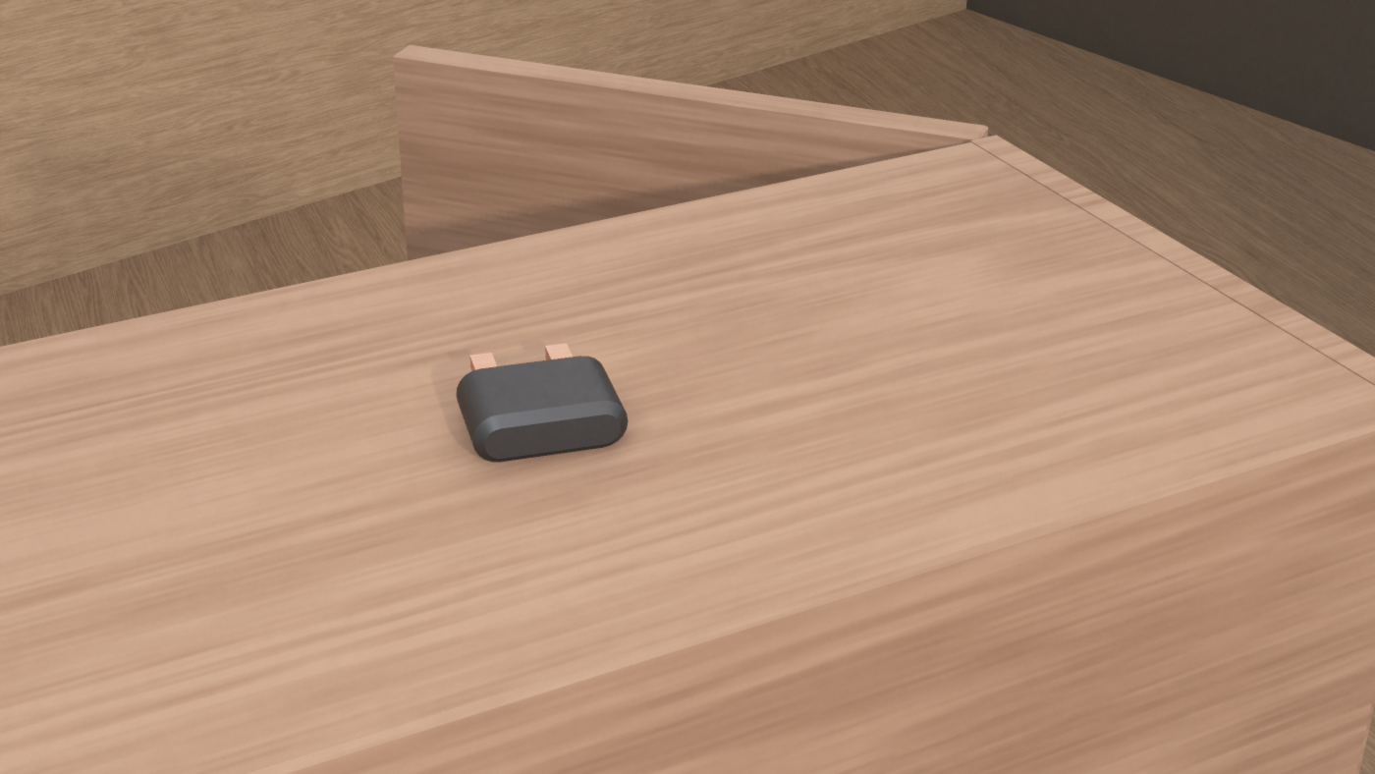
> How far is pixel (1030, 716) away from the plug at (539, 406)? Round it.
16 centimeters or so.
> Which of pixel (807, 612) and pixel (847, 291) is the camera farther from?
Pixel (847, 291) is further away.
> Find the distance between pixel (847, 291) and pixel (1337, 316). Round it.
About 301 centimeters.
> How much larger is the depth of pixel (127, 128) than that of pixel (1030, 716)? Round it.
It's 296 centimeters farther away.
> Give me the range from the camera to the plug at (539, 406). Round it.
It's 52 centimeters away.
> Determine the distance from pixel (127, 128) to pixel (559, 601). Round it.
Close to 321 centimeters.
